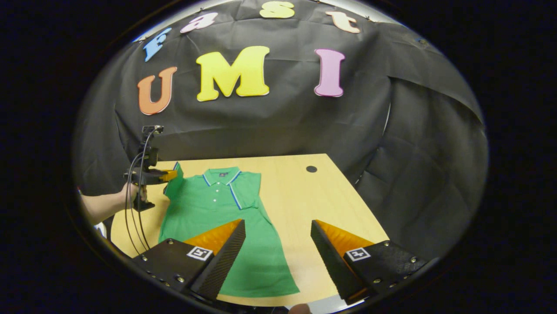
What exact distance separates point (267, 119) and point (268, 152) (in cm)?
20.9

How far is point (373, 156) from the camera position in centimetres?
77.9

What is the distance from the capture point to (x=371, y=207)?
79.0 cm

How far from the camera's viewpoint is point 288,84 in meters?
0.543

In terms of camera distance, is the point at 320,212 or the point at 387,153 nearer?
the point at 320,212

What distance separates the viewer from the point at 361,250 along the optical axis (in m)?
0.062

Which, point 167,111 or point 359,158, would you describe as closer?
point 167,111

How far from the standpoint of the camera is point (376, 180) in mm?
760

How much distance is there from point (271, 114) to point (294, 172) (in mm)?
321

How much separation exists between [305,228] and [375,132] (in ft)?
2.386

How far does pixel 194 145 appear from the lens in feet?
2.173

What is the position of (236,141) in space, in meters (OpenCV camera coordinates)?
(-0.218, -0.111, 0.692)

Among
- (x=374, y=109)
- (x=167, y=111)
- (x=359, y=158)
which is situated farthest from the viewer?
(x=359, y=158)

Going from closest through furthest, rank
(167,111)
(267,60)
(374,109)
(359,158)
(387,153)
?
(267,60), (167,111), (374,109), (387,153), (359,158)

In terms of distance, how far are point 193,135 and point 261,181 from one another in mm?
454

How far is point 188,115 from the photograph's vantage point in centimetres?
56.0

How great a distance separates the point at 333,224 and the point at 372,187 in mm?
646

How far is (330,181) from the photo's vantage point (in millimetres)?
572

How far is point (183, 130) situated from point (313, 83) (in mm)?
707

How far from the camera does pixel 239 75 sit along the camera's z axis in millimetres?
497

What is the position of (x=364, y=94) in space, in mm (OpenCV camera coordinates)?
(453, -398, 556)

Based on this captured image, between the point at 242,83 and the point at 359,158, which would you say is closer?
the point at 242,83

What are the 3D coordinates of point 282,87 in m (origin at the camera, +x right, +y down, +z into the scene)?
(0.014, -0.374, 0.550)
